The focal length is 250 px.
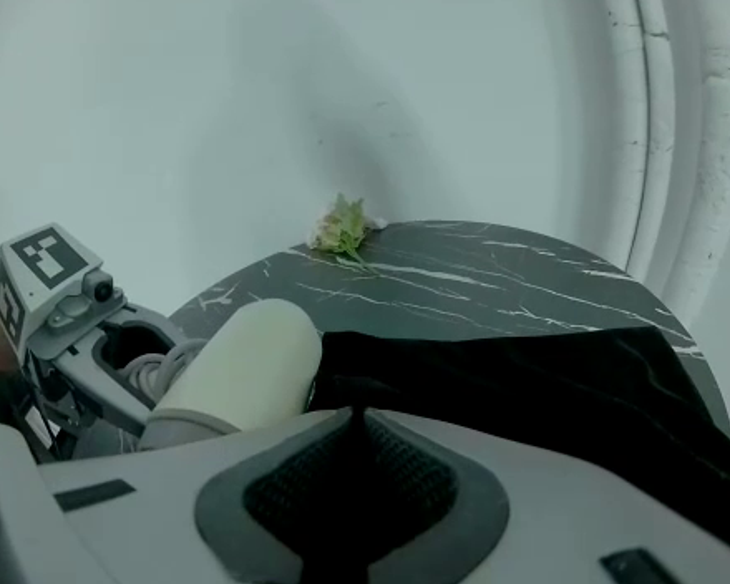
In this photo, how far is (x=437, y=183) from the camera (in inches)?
23.17

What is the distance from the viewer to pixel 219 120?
1.486ft

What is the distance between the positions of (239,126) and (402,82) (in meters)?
0.381

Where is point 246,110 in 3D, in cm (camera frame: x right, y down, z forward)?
(-26.3, -40.6, 45.5)

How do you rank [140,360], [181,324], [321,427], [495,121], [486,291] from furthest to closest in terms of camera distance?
1. [495,121]
2. [181,324]
3. [486,291]
4. [140,360]
5. [321,427]

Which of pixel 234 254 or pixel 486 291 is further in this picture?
pixel 234 254

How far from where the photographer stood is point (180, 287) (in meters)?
0.607

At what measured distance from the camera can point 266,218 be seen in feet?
1.888

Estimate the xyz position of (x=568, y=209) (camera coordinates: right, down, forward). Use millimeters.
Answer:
(640, -258, 645)

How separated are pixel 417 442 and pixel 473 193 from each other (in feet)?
2.200

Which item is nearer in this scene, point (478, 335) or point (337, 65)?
point (478, 335)

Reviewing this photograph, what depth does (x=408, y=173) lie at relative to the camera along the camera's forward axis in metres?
0.572

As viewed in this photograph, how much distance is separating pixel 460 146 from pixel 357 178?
26.9cm

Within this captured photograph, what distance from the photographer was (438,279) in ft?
1.158

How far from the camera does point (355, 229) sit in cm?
52.0

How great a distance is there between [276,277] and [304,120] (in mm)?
359

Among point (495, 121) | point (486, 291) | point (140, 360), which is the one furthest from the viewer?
point (495, 121)

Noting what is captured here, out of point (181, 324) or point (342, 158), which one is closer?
point (181, 324)

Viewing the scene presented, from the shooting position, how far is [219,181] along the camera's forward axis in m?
0.517

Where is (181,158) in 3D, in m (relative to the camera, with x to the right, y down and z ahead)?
(-0.433, -0.317, 0.472)

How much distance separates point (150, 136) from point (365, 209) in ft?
1.866

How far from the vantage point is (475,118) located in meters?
0.517

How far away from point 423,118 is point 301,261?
0.439 m
